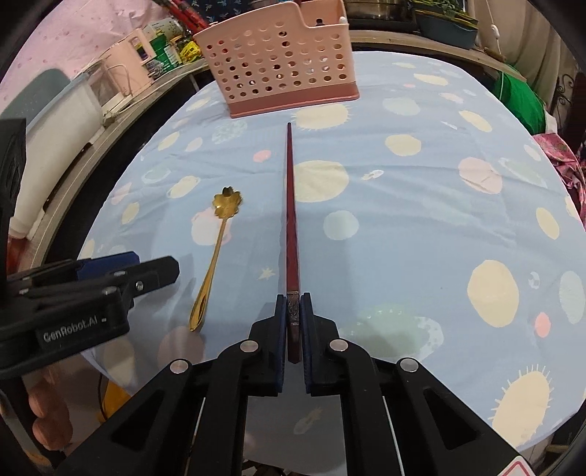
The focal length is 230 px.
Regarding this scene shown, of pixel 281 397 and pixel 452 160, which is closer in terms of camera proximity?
pixel 281 397

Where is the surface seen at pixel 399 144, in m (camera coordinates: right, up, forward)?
(0.099, 0.095, 0.181)

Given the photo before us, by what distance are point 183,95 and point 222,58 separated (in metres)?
0.518

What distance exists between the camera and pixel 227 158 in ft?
0.755

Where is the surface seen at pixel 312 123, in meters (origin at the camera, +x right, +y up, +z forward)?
(0.020, 0.136, 0.226)

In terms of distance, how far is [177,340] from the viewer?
13.9 cm

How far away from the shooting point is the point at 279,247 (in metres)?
0.157

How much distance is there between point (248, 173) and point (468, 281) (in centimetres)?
20.4

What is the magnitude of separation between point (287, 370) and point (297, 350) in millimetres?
16

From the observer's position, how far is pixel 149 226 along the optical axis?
0.685 feet

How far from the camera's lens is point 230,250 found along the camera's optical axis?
0.545 ft

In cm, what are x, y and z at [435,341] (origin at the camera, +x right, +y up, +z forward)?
(8.0, -5.4, 10.2)

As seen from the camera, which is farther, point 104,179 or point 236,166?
point 104,179

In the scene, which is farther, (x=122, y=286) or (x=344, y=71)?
(x=344, y=71)

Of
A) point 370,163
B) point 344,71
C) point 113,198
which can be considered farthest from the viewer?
point 113,198

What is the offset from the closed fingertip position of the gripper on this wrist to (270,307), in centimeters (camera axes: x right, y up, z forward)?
(-1.6, -0.2, 0.8)

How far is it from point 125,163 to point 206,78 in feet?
1.377

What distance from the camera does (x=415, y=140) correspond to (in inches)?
7.06

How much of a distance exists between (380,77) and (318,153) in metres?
0.228

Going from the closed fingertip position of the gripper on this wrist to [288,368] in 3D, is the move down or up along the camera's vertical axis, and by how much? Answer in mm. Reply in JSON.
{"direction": "down", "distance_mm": 33}

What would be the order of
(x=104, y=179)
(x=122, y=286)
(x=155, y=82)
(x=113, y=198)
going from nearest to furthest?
(x=122, y=286)
(x=113, y=198)
(x=104, y=179)
(x=155, y=82)

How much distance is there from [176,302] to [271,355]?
0.117 metres

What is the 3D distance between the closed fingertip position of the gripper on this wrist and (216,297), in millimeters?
59

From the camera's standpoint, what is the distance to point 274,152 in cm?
21.5

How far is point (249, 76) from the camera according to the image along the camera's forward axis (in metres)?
0.225

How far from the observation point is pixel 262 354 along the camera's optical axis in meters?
0.073

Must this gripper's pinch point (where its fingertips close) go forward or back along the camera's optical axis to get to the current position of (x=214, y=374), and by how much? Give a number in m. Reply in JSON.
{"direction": "back", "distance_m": 0.070}
